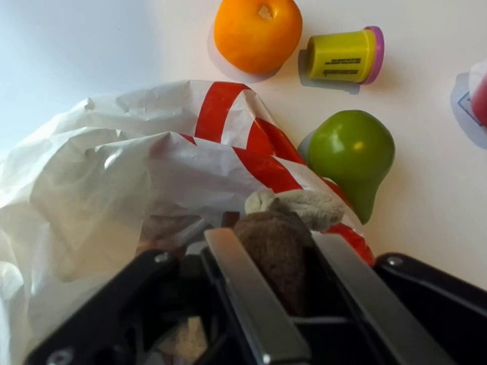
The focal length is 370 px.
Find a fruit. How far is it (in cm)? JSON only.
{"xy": [258, 26], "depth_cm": 30.2}
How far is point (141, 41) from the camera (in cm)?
35.0
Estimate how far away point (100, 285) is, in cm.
24.6
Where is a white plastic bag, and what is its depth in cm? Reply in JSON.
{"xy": [128, 175], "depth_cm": 26.4}
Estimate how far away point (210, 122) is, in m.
0.306
